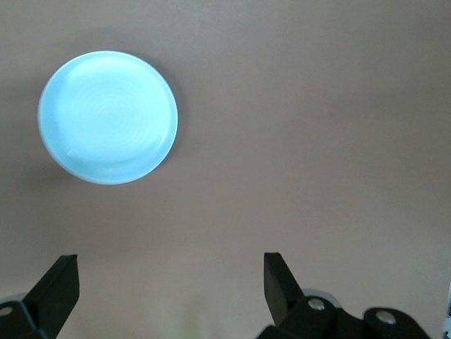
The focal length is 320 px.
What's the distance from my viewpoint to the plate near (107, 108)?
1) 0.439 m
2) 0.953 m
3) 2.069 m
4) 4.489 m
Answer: 1) 0.439 m
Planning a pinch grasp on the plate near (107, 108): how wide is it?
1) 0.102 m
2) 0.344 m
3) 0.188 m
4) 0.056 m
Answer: 3) 0.188 m
